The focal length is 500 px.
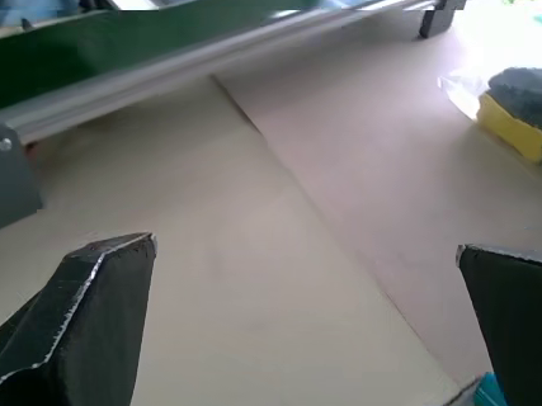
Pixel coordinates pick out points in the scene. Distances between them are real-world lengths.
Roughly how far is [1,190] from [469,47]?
472mm

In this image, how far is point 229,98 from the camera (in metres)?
0.438

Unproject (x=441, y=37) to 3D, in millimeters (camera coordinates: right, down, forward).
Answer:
(186, -181, 555)

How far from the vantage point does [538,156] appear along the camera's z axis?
0.391m

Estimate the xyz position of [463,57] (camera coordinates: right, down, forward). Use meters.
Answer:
(0.200, -0.150, 0.523)

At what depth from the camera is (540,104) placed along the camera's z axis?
1.251 feet

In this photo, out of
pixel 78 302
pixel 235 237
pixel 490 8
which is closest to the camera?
pixel 78 302

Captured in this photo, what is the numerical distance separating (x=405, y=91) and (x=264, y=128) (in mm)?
148

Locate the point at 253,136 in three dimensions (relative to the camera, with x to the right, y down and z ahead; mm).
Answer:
(-13, -52, 402)

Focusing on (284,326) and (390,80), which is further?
(390,80)

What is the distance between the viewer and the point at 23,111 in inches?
11.40

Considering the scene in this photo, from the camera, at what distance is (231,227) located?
32.4 centimetres

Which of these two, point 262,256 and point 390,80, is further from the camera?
point 390,80

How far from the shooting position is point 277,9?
1.339 ft

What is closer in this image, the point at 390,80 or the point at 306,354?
the point at 306,354

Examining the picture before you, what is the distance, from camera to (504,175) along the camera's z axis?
38.7 cm

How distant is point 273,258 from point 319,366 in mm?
77

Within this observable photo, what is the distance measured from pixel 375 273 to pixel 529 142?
7.36 inches

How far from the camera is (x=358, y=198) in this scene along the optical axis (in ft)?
1.165

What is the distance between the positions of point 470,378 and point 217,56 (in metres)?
0.267

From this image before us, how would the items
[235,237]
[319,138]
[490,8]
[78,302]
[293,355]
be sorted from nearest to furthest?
[78,302] < [293,355] < [235,237] < [319,138] < [490,8]

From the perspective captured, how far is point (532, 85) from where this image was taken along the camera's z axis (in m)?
0.385

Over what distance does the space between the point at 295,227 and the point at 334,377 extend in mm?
109
